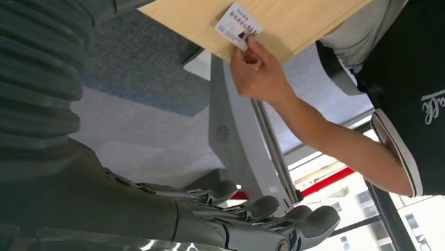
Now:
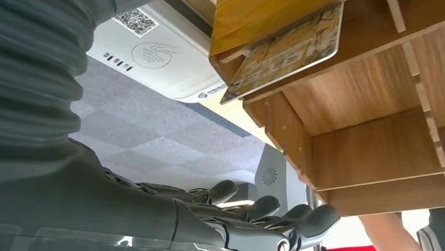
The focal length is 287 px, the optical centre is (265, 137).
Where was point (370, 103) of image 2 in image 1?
out of view
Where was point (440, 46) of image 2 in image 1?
out of view
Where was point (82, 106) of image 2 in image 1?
hidden
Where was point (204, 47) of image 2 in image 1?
out of view
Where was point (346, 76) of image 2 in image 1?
out of view
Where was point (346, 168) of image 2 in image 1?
out of view
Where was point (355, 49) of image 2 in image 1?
out of view
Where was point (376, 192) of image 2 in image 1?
out of view
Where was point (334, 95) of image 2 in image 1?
out of view
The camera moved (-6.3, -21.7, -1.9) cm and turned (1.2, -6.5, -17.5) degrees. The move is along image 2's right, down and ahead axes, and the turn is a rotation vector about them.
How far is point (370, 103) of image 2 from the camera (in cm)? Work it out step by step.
Same point in image 1: out of view, so can't triangulate
Depth by eye ≈ 23.0 cm
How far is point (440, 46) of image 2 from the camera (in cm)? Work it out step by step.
Same point in image 1: out of view, so can't triangulate
Depth by eye ≈ 18.5 cm
